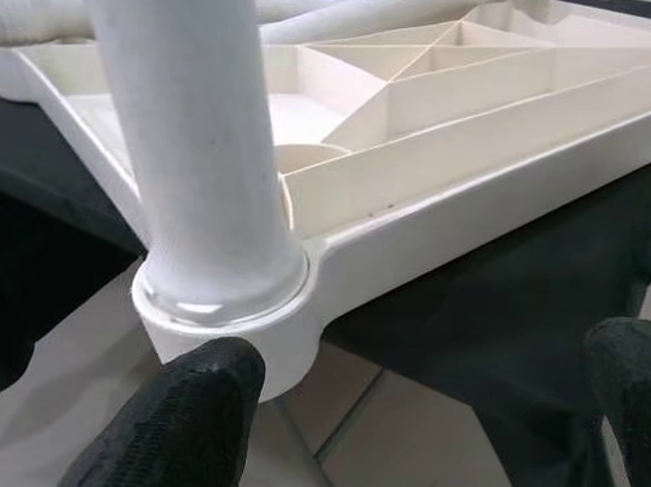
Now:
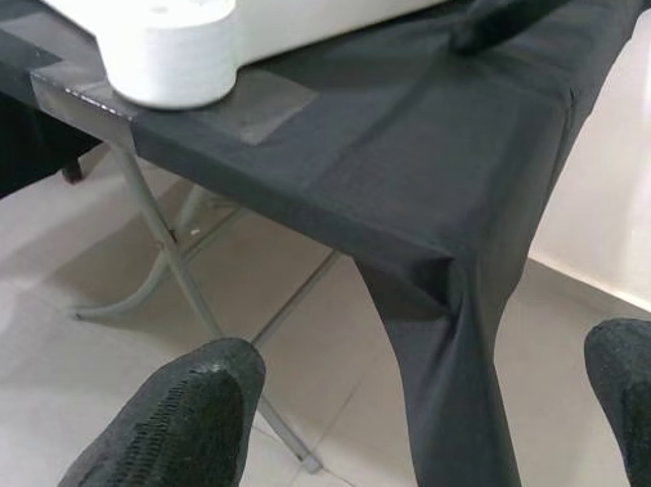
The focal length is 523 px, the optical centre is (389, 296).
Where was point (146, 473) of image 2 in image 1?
on the gripper
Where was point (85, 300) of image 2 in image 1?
hidden
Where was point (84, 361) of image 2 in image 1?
hidden
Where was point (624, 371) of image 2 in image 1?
on the gripper
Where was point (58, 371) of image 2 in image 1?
hidden
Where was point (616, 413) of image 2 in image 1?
on the gripper
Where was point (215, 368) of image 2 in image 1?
on the gripper
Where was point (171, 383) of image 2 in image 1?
on the gripper
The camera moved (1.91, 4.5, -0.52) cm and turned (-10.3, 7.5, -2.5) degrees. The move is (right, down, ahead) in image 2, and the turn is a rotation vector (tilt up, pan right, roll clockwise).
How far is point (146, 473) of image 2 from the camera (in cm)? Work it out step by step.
Match in image 1: it moves with the camera, so can't triangulate
Estimated depth: about 6.3 cm
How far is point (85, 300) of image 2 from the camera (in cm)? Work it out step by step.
Match in image 1: hidden, so can't triangulate
Estimated depth: about 91.8 cm
